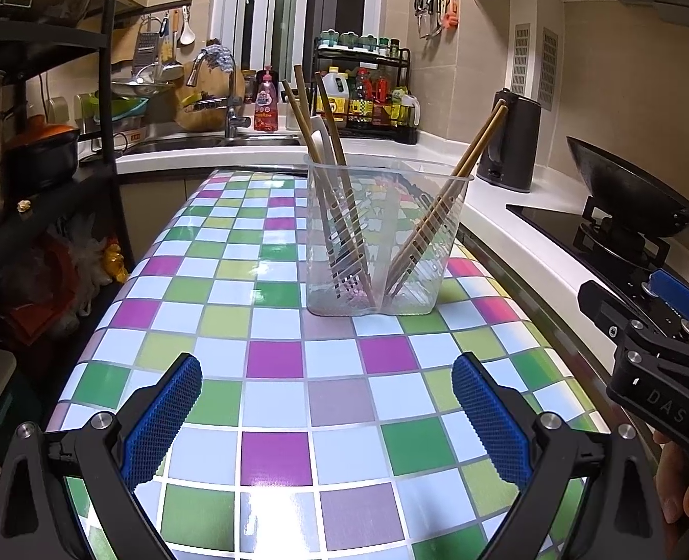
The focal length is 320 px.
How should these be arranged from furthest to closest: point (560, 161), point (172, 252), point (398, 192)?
point (560, 161) > point (172, 252) > point (398, 192)

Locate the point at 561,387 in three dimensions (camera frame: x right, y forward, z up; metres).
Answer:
(0.217, 0.246, -0.109)

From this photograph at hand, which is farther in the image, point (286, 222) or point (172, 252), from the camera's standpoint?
point (286, 222)

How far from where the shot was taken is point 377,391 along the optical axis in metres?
0.25

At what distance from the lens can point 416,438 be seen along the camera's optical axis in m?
0.21

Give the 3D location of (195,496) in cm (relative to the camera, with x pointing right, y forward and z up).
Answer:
(-9.3, 15.0, -14.1)

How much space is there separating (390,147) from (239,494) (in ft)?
3.42

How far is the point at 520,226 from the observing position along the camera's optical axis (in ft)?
1.54

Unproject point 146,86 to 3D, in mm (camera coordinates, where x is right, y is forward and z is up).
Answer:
(-752, 852, 737)

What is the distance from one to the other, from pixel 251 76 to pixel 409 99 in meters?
0.68

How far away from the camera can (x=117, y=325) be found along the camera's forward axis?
257 mm

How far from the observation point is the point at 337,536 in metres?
0.14

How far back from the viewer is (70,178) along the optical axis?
1.748 feet

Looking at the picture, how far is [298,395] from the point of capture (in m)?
0.24

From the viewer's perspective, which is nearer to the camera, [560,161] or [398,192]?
[398,192]

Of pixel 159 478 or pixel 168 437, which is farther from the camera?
pixel 159 478

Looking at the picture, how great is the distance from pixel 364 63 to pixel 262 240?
1118 millimetres

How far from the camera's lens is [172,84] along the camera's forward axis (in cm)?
96.3

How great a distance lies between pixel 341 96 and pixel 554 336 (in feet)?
3.66

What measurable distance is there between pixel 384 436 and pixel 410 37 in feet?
4.77

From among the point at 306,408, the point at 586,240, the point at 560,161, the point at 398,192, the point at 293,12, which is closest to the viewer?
the point at 306,408

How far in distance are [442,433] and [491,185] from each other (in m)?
0.66

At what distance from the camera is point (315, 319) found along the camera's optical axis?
1.044ft
